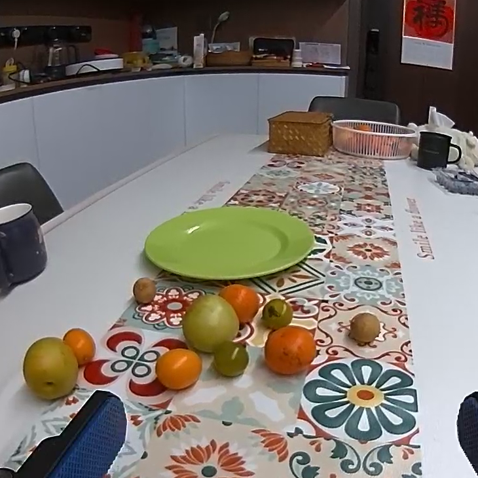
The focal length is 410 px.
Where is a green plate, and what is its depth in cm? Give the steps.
Position in the image: (219, 243)
Edges: (145, 243), (313, 243)
Span in pixels = 313 - 145 = 168 px
Physical span ≈ 21.9 cm
Depth = focal length · physical span / span in pixels = 410 · 21.9 / 168 = 53.4 cm
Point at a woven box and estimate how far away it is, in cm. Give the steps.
Position in the image: (291, 131)
Edges: (269, 132), (331, 134)
Span in pixels = √((331 - 269)² + (134 - 132)²) = 62 px
Physical span ≈ 17.1 cm
Depth = focal length · physical span / span in pixels = 410 · 17.1 / 62 = 113.1 cm
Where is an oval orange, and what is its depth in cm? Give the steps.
Position in the image: (287, 347)
Edges: (264, 350), (315, 350)
Span in pixels = 315 - 264 = 51 px
Physical span ≈ 4.1 cm
Depth = focal length · physical span / span in pixels = 410 · 4.1 / 51 = 33.0 cm
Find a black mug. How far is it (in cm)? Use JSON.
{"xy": [11, 234], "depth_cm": 40.6}
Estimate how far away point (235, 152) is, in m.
1.078
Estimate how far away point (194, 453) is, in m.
0.255
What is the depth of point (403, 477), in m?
0.240
